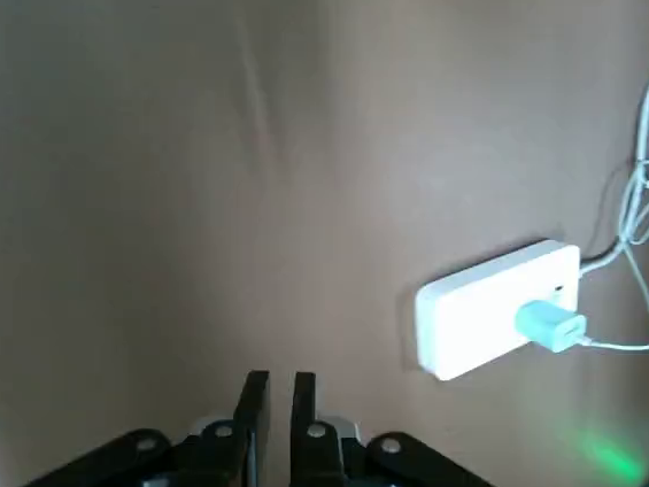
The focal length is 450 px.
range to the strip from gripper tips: 10.9 inches
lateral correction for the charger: Right
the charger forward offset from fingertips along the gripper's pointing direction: 9.3 inches
